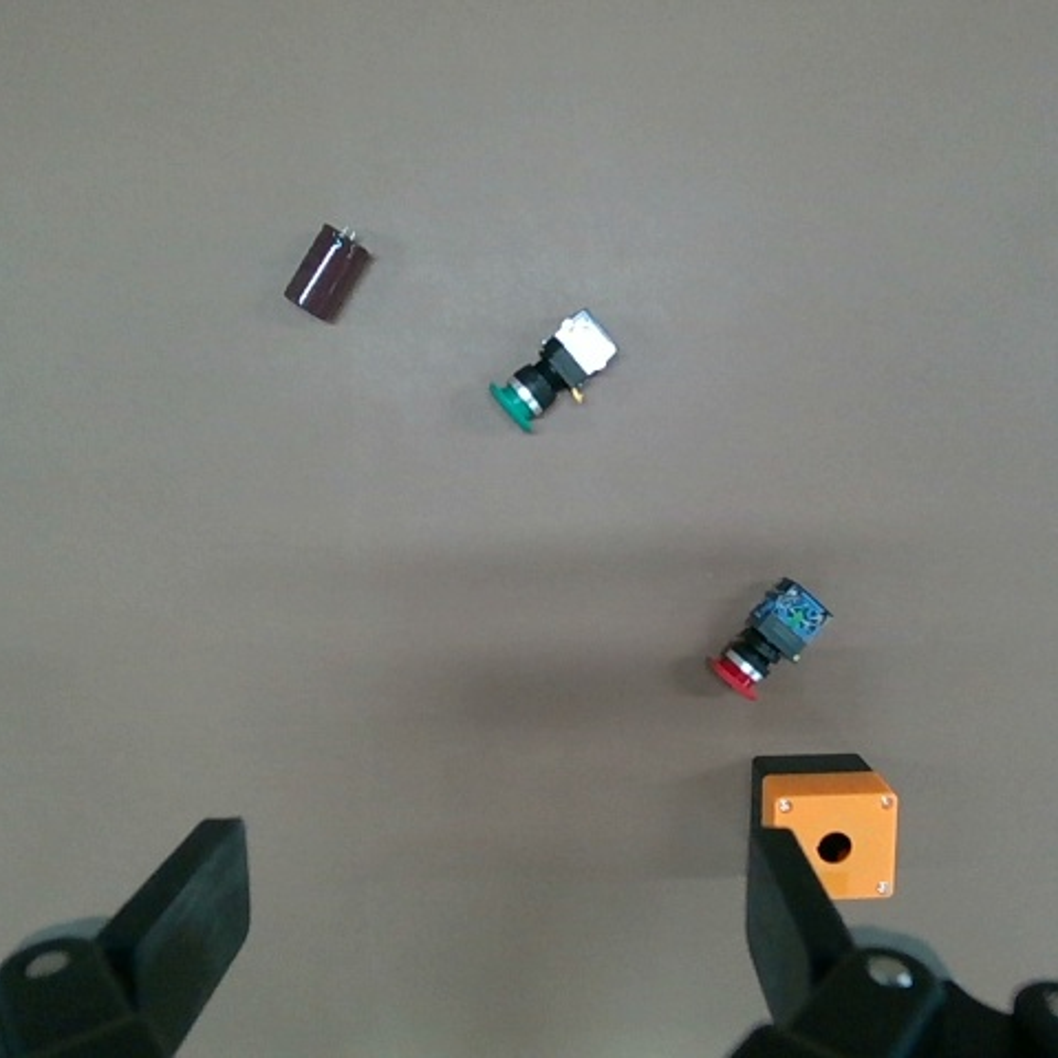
Question: From the camera's view, which side of the green button at column 556, row 373 should you push, right or left, to slide it away from the red button at column 765, row 640? Answer in JSON.
Answer: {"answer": "right"}

Question: Would the claim 'the dark cylinder at column 327, row 272 sits to the left of the green button at column 556, row 373 from the camera's view' be a mistake? Answer in JSON.
Answer: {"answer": "no"}

Question: To stack the dark cylinder at column 327, row 272 on top of the red button at column 765, row 640, which way across the picture must the dark cylinder at column 327, row 272 be moved, right or left? Answer in JSON.
Answer: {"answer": "right"}

